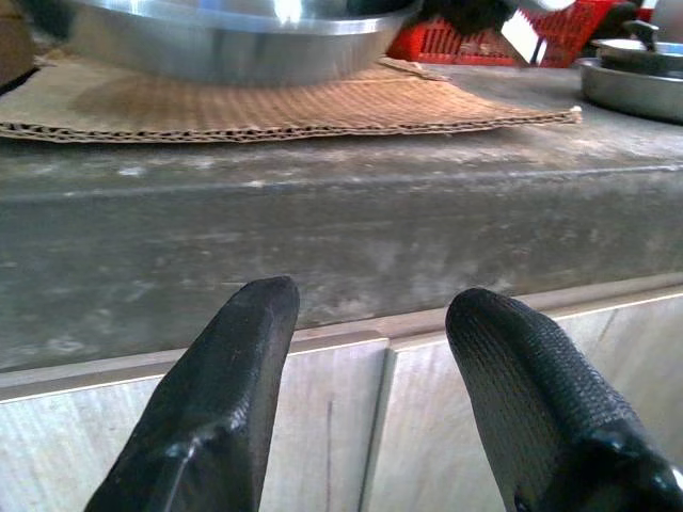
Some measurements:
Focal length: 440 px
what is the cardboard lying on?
the cardboard is lying on the grey countertop.

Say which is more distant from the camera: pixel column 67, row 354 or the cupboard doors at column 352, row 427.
cupboard doors at column 352, row 427

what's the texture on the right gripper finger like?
a fine mesh-like texture

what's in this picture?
two black gripper fingers point toward a worn grey counter with a shiny metal pan or bowl and a sheet of cardboard on it, a red plastic basket behind, and pale wooden doors below.

